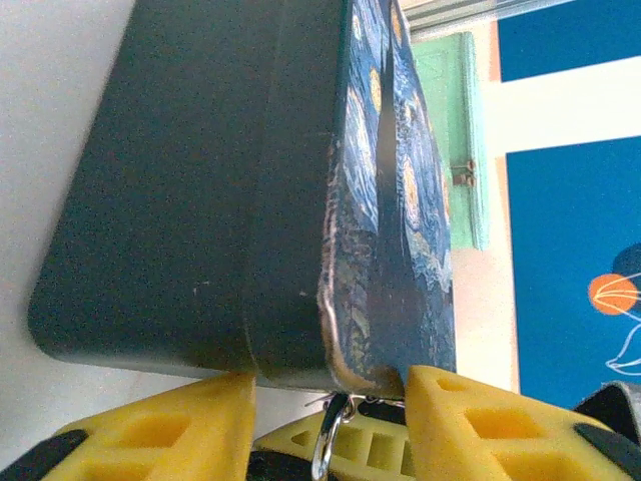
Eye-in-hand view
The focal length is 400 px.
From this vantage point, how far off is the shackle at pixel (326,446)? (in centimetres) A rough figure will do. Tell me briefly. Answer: The range from the camera to the shackle at pixel (326,446) is 13 cm.
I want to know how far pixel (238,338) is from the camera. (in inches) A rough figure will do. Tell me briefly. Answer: The camera is separated from pixel (238,338) by 3 in.
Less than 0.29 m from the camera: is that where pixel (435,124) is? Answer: No.
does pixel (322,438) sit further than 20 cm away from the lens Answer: No.
